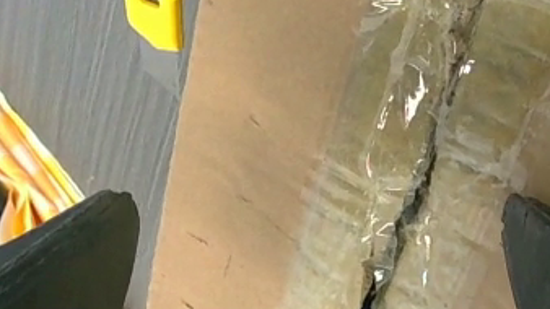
Is the gripper misaligned with the tape near (422, 77) by more than 1.3 cm? -> Yep
Toward the express box near (285, 143) in the image: is the tape near (422, 77) moved up or down? -> Down
To get the express box near (285, 143) over to the tape near (422, 77), would it have to go right or left in the image? -> Right
Would the gripper's fingertips be past the express box near (285, 143) after a 7 cm push forward? -> Yep
do the fingertips overshoot the tape near (422, 77) when the gripper goes 5 cm forward? -> Yep
